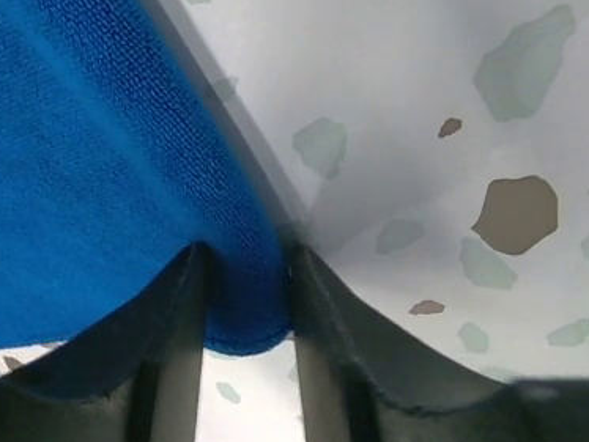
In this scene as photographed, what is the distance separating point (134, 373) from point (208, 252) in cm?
7.1

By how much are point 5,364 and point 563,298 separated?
193mm

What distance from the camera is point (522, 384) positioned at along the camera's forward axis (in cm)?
3.5

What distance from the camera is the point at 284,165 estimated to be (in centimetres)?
13.2

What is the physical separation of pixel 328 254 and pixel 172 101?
53mm

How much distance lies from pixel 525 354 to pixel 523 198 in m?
0.050

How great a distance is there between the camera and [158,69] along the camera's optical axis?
0.116 m

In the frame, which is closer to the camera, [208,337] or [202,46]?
[202,46]

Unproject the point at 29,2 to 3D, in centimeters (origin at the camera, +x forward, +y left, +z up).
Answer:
(11.0, 5.0, 4.1)

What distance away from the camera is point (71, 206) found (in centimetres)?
14.9

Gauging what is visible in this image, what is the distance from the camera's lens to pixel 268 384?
19.4cm

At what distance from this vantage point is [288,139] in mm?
127

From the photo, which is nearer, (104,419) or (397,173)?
(104,419)

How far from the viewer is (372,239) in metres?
0.141

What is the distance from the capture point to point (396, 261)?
0.144 meters

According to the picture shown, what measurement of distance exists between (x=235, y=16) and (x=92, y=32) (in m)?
0.027

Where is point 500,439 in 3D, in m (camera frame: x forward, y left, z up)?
(0.035, -0.011, -0.012)

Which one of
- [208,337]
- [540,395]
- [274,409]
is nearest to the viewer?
[540,395]

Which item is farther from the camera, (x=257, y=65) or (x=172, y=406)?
(x=257, y=65)

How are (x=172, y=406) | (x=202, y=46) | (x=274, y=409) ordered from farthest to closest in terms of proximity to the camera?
(x=274, y=409) → (x=202, y=46) → (x=172, y=406)

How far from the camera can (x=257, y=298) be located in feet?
0.490

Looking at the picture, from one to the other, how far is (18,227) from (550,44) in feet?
0.437

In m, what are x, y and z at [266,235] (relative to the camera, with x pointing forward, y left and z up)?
(0.141, 0.006, -0.003)
